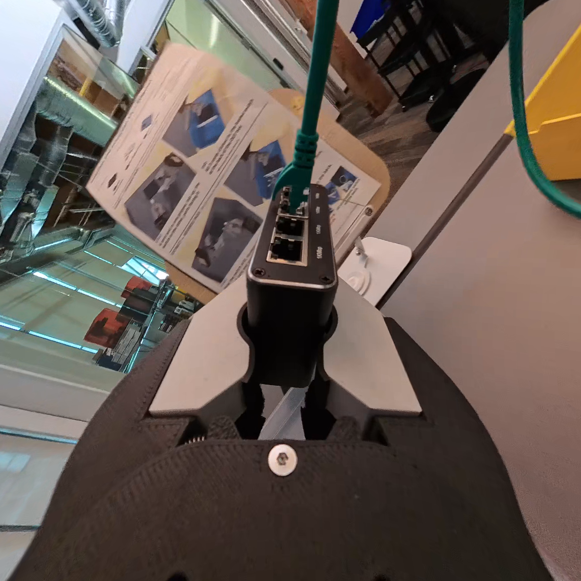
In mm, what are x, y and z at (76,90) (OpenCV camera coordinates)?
(-2740, -2562, 3120)

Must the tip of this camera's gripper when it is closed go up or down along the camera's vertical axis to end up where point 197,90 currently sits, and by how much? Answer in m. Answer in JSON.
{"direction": "up", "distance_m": 0.278}

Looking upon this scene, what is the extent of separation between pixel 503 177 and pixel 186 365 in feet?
1.653

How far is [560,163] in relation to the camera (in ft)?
0.927

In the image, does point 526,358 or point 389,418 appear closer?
point 389,418

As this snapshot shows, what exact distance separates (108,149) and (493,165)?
25.50 inches

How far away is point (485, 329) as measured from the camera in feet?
0.968

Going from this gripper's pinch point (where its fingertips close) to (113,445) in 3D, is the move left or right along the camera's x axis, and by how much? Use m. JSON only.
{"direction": "left", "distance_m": 0.041}

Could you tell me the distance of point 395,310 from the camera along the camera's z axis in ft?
1.343

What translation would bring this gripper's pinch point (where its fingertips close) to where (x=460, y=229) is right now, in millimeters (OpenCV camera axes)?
(271, -83, 236)

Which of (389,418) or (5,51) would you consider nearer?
(389,418)

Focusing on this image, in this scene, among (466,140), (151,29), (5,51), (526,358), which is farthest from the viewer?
(151,29)

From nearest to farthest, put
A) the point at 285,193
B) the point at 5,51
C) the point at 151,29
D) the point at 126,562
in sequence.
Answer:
1. the point at 126,562
2. the point at 285,193
3. the point at 5,51
4. the point at 151,29

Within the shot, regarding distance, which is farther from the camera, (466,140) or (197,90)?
(466,140)

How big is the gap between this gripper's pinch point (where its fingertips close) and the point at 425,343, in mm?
285

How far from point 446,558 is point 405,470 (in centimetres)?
1.2

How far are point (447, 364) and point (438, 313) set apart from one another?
0.242 ft

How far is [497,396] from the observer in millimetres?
257

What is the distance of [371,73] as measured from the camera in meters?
2.406

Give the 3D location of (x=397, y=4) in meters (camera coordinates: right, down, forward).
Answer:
(0.579, -1.546, 1.316)

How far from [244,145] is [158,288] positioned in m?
5.294

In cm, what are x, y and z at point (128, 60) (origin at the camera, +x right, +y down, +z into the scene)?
(-185.7, -263.5, 279.8)

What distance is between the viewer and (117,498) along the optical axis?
1.78 inches

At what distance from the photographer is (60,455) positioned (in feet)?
7.635

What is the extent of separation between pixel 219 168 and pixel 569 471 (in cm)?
49.7

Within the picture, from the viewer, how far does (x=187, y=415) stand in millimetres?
63

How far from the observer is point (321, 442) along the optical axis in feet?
0.174
